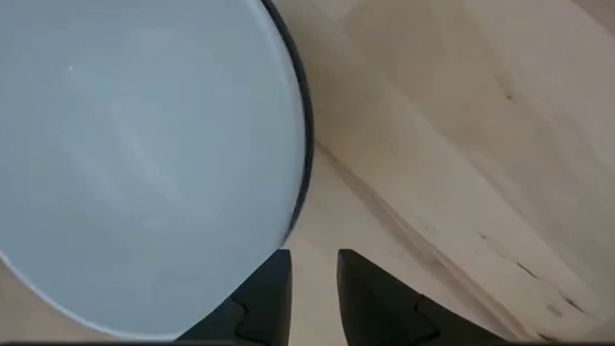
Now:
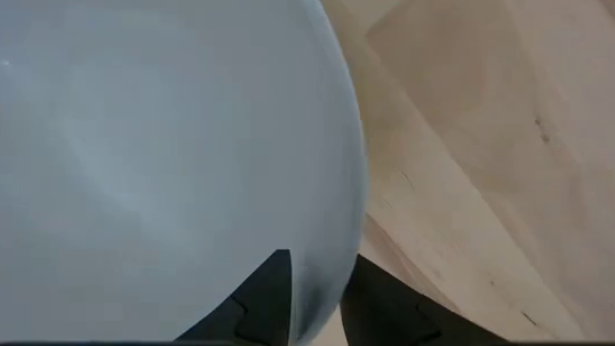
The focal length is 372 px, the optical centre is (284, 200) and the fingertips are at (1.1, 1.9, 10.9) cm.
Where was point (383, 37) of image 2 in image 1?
[351, 26]
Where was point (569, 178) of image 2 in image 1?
[540, 131]
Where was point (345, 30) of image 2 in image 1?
[318, 22]
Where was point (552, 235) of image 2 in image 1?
[534, 187]
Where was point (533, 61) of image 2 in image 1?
[485, 30]
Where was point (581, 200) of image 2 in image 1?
[555, 151]
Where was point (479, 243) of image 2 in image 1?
[465, 199]
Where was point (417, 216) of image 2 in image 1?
[403, 176]
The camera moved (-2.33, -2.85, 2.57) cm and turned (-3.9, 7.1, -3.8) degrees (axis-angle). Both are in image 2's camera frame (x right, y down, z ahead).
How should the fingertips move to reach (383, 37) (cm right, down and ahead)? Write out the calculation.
In image 1: (351, 26)
Lens distortion: small
With the camera's turn undone = (351, 26) rotated by (3.9, -7.1, 3.8) degrees = (318, 1)
Parallax in x = 318 - 383 = -65 px
Pixels from centre = 318 - 284 = 34 px
Depth = (focal length * move right - pixels from centre * move ahead) / parallax = (372 * (-2.33) - 34 * 2.57) / (-65) = (-866.76 - 87.38) / (-65) = -954.14 / (-65) = 14.7 cm
Right of the camera = (x - centre x) * depth / focal length = (383 - 284) * 14.7 / 372 = 3.9 cm
Down from the camera = (y - centre y) * depth / focal length = (37 - 200) * 14.7 / 372 = -6.4 cm
Offset = (right, down, depth) - fingertips = (3.9, -6.4, 14.7) - (1.1, 1.9, 10.9) = (2.8, -8.3, 3.8) cm
Would the fingertips close on that exact spot? no
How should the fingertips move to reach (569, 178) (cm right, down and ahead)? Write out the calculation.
In image 1: (540, 131)
Lens distortion: small
With the camera's turn undone = (540, 131) rotated by (3.9, -7.1, 3.8) degrees = (484, 125)
Parallax in x = 484 - 569 = -85 px
Pixels from centre = 484 - 284 = 200 px
Depth = (focal length * move right - pixels from centre * move ahead) / parallax = (372 * (-2.33) - 200 * 2.57) / (-85) = (-866.76 - 514) / (-85) = -1380.76 / (-85) = 16.2 cm
Right of the camera ~ 12.6 cm
Down from the camera ~ -1.0 cm
Offset = (right, down, depth) - fingertips = (12.6, -1.0, 16.2) - (1.1, 1.9, 10.9) = (11.5, -2.9, 5.3) cm
Would the fingertips close on that exact spot? no
